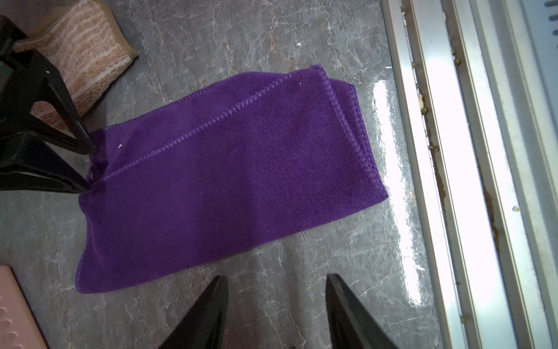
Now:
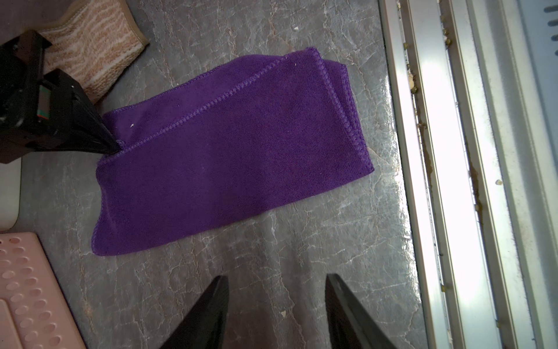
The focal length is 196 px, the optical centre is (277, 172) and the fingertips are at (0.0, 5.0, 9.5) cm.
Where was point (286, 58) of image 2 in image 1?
[290, 76]
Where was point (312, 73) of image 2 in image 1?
[318, 93]
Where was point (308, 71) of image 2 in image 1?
[314, 90]
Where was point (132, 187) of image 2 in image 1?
[121, 214]
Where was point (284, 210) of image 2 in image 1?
[292, 239]
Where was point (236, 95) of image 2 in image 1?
[236, 115]
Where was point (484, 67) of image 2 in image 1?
[495, 89]
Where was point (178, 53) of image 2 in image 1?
[170, 67]
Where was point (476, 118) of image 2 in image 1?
[489, 141]
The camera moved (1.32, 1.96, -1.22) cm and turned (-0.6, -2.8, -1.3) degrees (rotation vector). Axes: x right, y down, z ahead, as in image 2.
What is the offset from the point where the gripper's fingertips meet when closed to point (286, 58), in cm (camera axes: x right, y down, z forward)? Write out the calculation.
Match in image 1: (290, 76)
Lens distortion: small
With the camera's turn undone = (290, 76) rotated by (0.6, 2.8, 1.3) degrees = (302, 73)
Parallax in x = 302 - 286 = 16 px
Pixels from centre = 302 - 277 = 25 px
Depth = (focal length * move right - pixels from centre * move ahead) / parallax = (196 * 1.32 - 25 * (-1.22)) / 16 = (258.72 - (-30.5)) / 16 = 289.22 / 16 = 18.1 cm
Right of the camera ≈ 0.8 cm
Down from the camera ≈ -9.9 cm
Offset = (right, down, depth) - fingertips = (0.8, -9.9, 18.1) - (0.0, 5.0, 9.5) = (0.8, -14.9, 8.6) cm
Is that point where the fingertips would close? no
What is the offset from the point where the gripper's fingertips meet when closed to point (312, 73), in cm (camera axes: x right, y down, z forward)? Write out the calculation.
Match in image 1: (318, 93)
Lens distortion: small
With the camera's turn undone = (318, 93) rotated by (0.6, 2.8, 1.3) degrees = (330, 91)
Parallax in x = 330 - 312 = 18 px
Pixels from centre = 330 - 277 = 53 px
Depth = (focal length * move right - pixels from centre * move ahead) / parallax = (196 * 1.32 - 53 * (-1.22)) / 18 = (258.72 - (-64.66)) / 18 = 323.38 / 18 = 18.0 cm
Right of the camera ≈ 3.2 cm
Down from the camera ≈ -8.6 cm
Offset = (right, down, depth) - fingertips = (3.2, -8.6, 18.0) - (0.0, 5.0, 9.5) = (3.2, -13.6, 8.5) cm
Is that point where the fingertips would close? no
